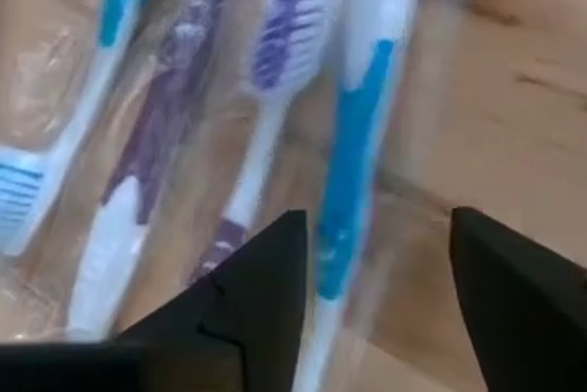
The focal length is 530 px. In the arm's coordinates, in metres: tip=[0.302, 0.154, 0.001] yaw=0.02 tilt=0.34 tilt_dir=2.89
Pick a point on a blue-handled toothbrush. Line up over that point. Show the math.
Blue-handled toothbrush: at (352, 171)
Spot straight below the gripper: (392, 217)
Error right in the picture ~ -0.008 m
Error up in the picture ~ 0.011 m
Picture right, in the arm's axes = (cos(yaw), sin(yaw)) = (cos(0.02), sin(0.02)) = (1.000, 0.020)
Picture up, in the arm's axes = (-sin(yaw), cos(yaw)) = (-0.020, 1.000)
Move = error right * picture right + error up * picture up = -0.008 * (1.000, 0.020) + 0.011 * (-0.020, 1.000) = (-0.008, 0.011) m
Goal = tip + move = (0.302, 0.154) + (-0.008, 0.011) = (0.294, 0.165) m
Length of the move = sqrt((-0.008)**2 + 0.011**2) = 0.014 m
Lined up already (within 0.02 m)? 0.014 < 0.02, so yes
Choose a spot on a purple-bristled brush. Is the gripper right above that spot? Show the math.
Purple-bristled brush: at (280, 57)
Spot straight below the gripper: (392, 217)
Error right in the picture ~ -0.020 m
Error up in the picture ~ 0.034 m
Picture right, in the arm's axes = (cos(yaw), sin(yaw)) = (cos(0.02), sin(0.02)) = (1.000, 0.020)
Picture up, in the arm's axes = (-sin(yaw), cos(yaw)) = (-0.020, 1.000)
Move = error right * picture right + error up * picture up = -0.020 * (1.000, 0.020) + 0.034 * (-0.020, 1.000) = (-0.021, 0.034) m
Goal = tip + move = (0.302, 0.154) + (-0.021, 0.034) = (0.281, 0.188) m
Length of the move = sqrt((-0.021)**2 + 0.034**2) = 0.040 m
Lined up (within 0.02 m)? 0.040 >= 0.02, so no
